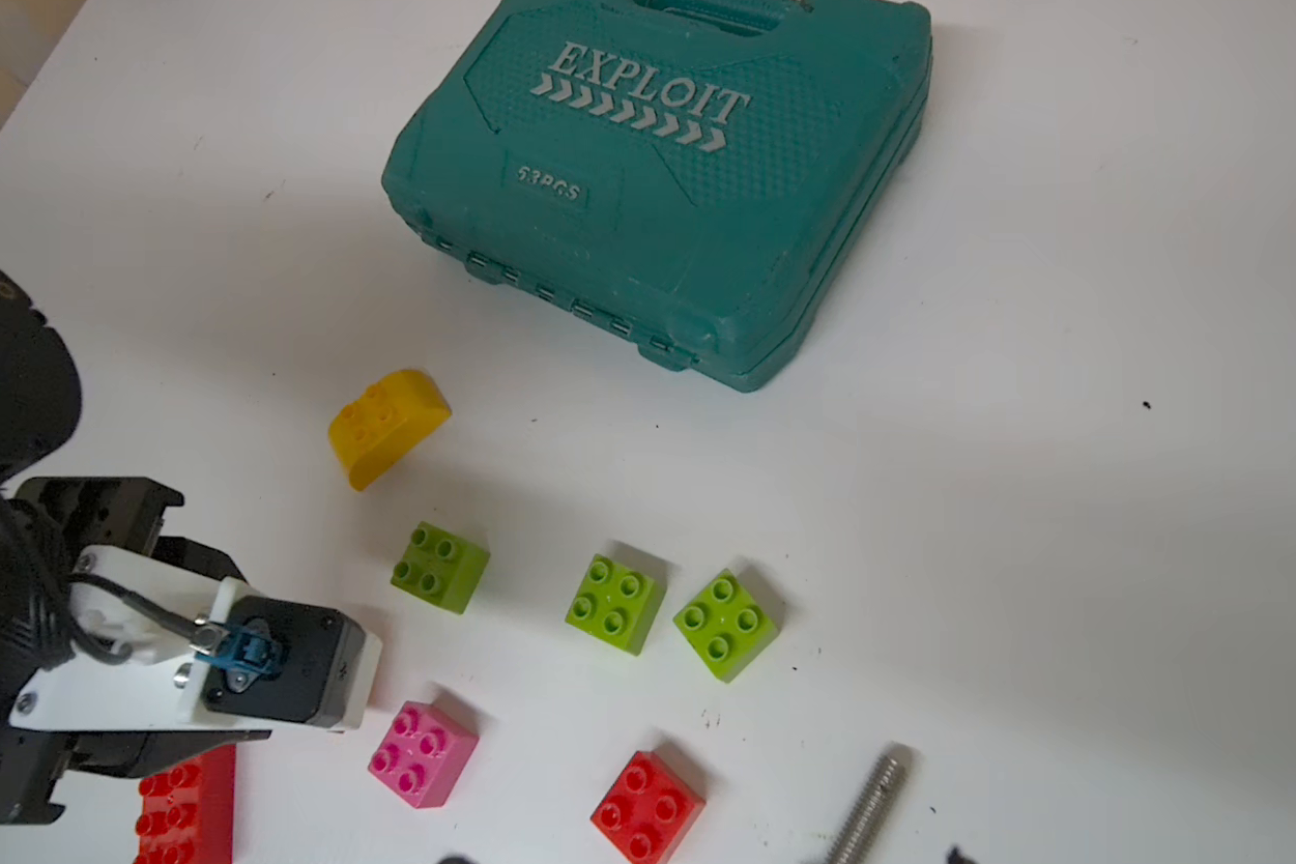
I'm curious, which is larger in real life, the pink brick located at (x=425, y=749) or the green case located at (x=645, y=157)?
green case
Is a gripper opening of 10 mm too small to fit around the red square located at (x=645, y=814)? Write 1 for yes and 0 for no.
1
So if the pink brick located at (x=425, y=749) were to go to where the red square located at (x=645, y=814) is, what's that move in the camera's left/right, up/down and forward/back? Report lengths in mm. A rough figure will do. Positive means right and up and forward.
(98, -16, -25)
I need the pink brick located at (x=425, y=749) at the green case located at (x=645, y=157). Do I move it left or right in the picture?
right
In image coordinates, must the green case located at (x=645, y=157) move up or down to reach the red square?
down
